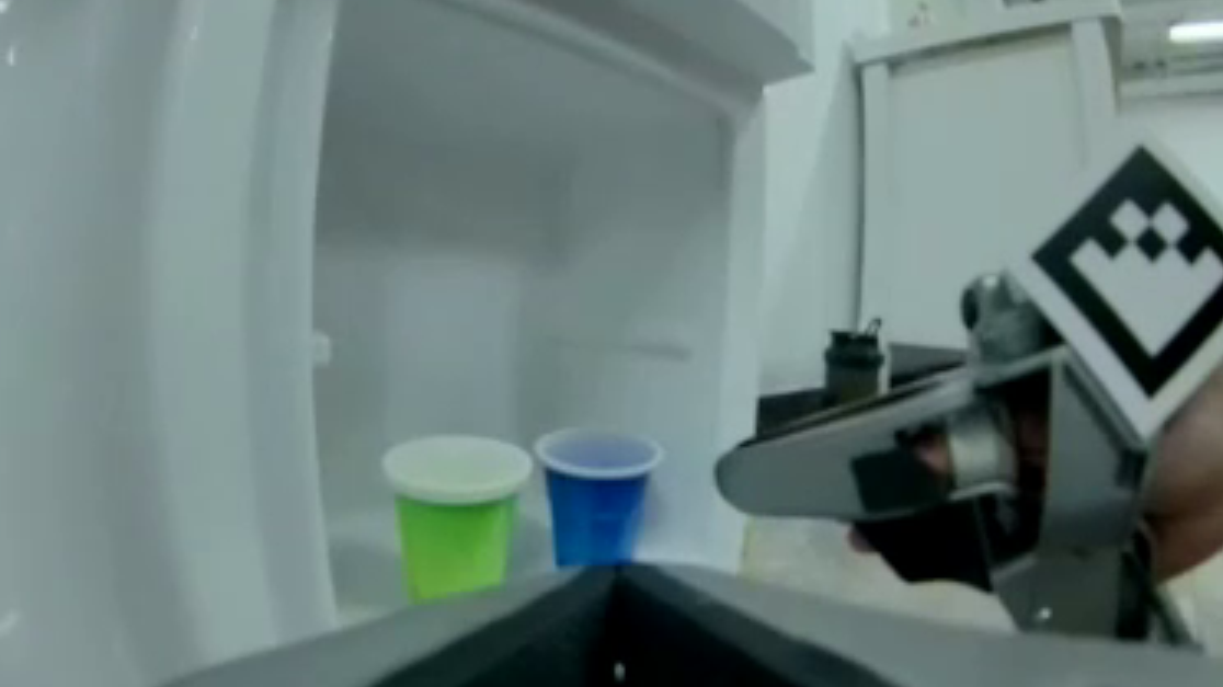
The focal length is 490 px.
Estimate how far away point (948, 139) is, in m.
0.872
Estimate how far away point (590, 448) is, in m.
0.314
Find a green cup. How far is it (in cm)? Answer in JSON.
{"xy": [455, 517], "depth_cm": 21.6}
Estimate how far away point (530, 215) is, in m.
0.386
